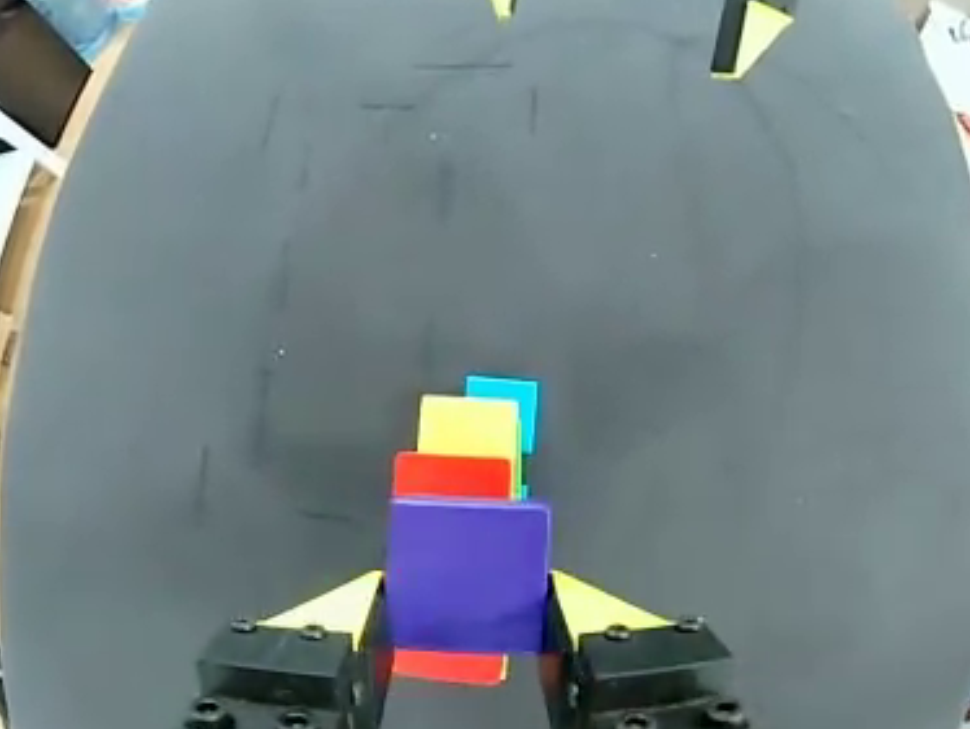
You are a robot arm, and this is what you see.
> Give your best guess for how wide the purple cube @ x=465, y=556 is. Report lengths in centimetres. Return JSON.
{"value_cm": 2.8}
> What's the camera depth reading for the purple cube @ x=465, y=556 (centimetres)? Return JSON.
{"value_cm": 9.1}
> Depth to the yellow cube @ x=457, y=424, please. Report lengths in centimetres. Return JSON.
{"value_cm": 17.0}
